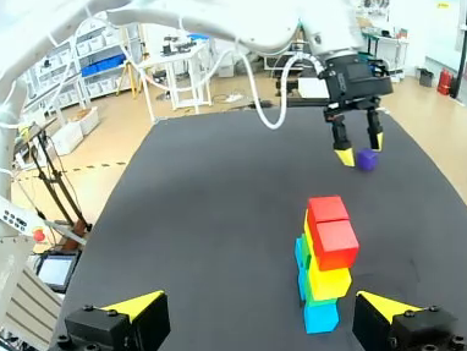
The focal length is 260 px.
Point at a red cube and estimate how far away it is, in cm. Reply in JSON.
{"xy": [334, 239], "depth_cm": 20.3}
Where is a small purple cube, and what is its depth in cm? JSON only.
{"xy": [367, 155], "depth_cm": 46.0}
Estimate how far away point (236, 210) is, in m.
0.397
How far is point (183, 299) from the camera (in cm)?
28.7
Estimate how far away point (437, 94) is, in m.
3.385
